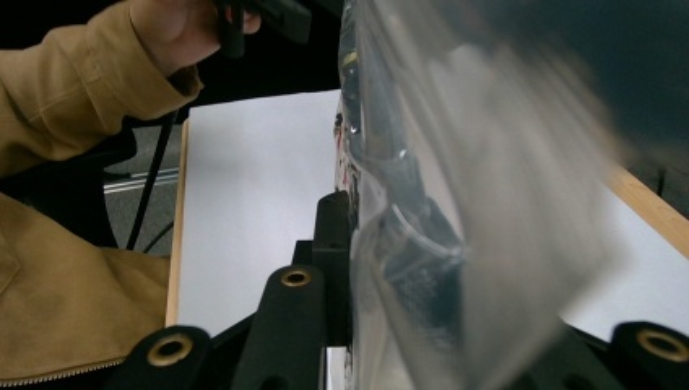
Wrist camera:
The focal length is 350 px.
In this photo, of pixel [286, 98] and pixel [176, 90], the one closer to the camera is pixel [176, 90].
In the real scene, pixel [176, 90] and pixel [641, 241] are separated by 21in, point to point.
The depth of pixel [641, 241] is 15in.
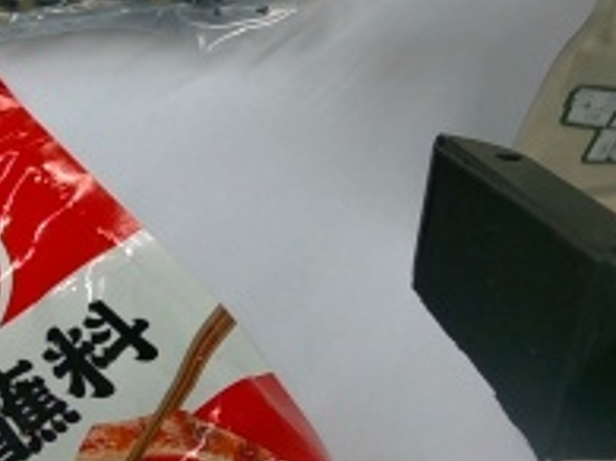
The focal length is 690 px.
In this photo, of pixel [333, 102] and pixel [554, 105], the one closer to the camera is pixel [554, 105].
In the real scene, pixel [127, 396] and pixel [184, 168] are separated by 3in, point to point.
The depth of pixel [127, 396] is 6in.
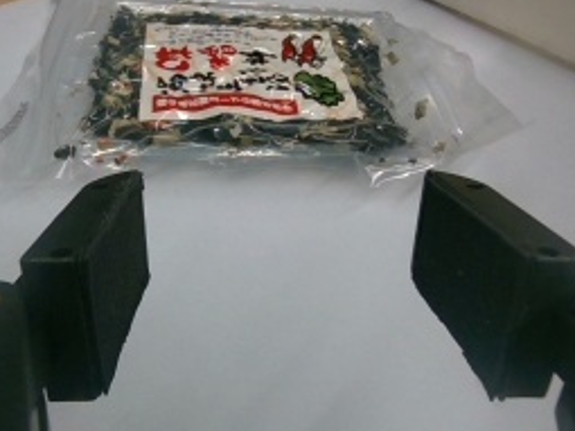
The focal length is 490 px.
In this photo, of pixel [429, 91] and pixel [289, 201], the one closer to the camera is pixel [289, 201].
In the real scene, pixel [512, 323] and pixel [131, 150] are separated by 8in, point to point.
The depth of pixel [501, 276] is 3in.
